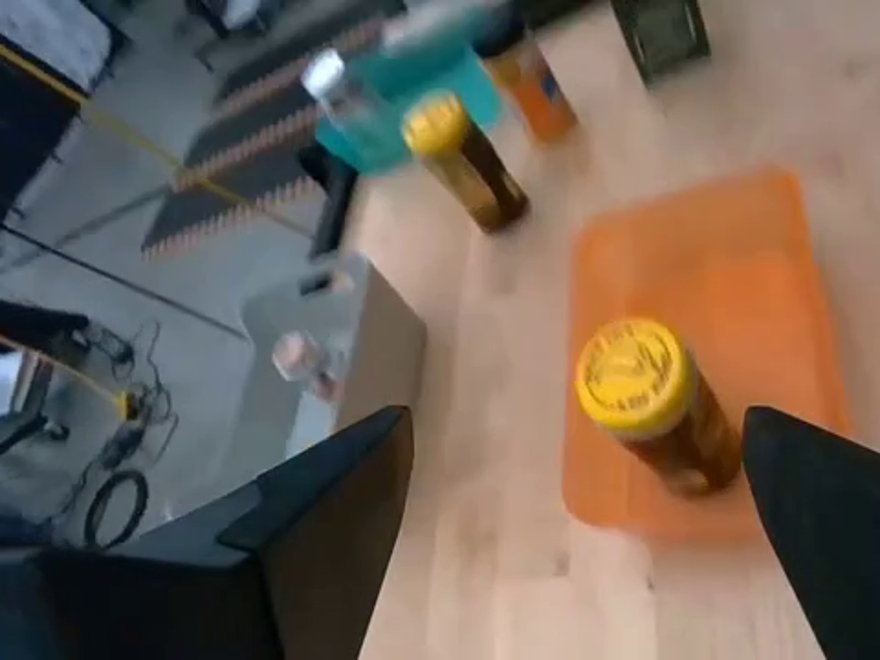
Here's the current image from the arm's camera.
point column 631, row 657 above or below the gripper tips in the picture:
below
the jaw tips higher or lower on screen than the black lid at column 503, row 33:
lower
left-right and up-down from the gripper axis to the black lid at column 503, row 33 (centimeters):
left: 2.8; up: 11.6
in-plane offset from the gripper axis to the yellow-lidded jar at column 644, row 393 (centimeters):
right: 3.6; down: 4.5
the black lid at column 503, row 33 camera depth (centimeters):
43.9
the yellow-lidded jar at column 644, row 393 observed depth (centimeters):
23.3
